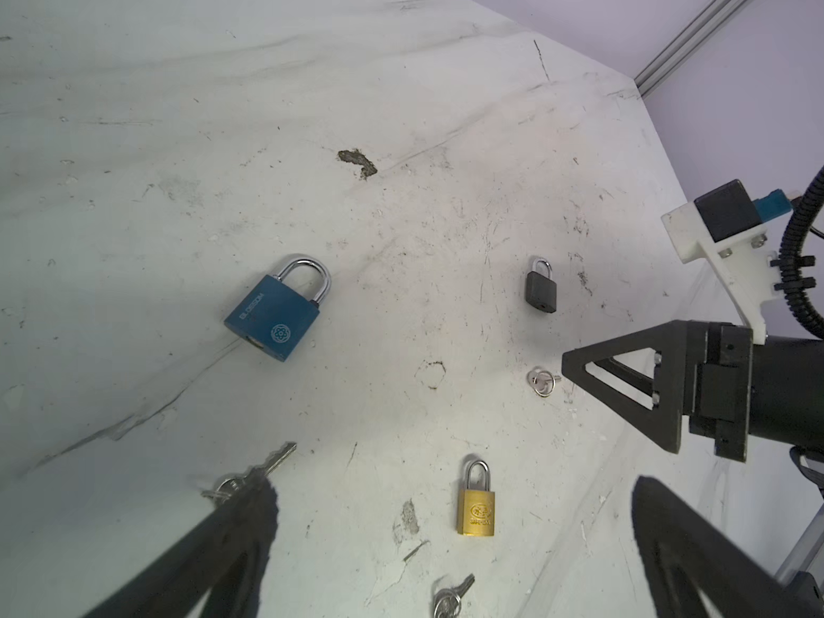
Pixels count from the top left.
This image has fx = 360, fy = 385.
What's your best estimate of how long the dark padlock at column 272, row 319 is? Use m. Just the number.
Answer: 0.066
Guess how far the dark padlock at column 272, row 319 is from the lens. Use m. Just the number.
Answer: 0.205
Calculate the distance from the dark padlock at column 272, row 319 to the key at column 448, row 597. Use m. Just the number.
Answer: 0.186
